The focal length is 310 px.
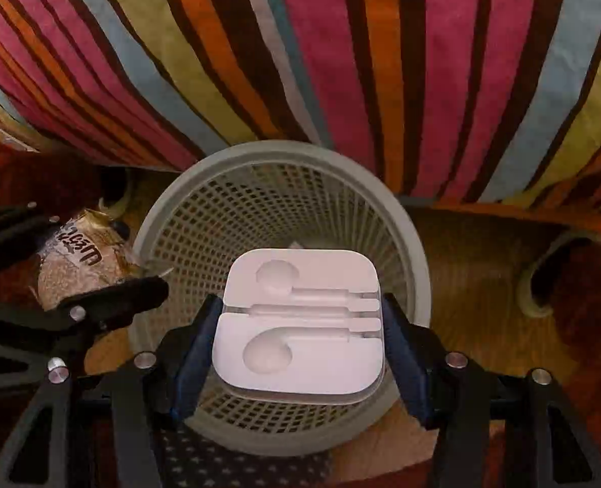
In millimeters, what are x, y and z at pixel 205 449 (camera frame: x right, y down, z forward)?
(-81, 178, 218)

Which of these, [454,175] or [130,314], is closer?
[130,314]

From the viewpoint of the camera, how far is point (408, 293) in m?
0.203

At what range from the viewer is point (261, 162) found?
246 mm

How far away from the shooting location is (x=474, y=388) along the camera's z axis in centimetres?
6.3

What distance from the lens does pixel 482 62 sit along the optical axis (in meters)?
0.117

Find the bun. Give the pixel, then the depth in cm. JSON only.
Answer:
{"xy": [83, 264], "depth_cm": 13.2}

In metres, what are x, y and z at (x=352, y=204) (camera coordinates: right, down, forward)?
(0.042, -0.032, 0.250)

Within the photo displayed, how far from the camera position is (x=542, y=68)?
4.07 inches

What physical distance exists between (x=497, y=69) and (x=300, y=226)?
0.269 m

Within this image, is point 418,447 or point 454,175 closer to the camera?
point 454,175

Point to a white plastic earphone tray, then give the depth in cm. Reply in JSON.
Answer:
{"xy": [301, 325], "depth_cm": 10.0}

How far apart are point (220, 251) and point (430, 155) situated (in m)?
0.236

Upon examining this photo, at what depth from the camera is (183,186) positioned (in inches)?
9.81

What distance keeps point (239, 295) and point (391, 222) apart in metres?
0.133

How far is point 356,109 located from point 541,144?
12.9 cm

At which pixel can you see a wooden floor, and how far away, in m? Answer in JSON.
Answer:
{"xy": [473, 264], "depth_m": 0.378}

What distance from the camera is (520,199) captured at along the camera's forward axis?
0.752ft

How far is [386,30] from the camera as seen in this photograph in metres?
0.119

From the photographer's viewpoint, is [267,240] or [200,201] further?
[267,240]
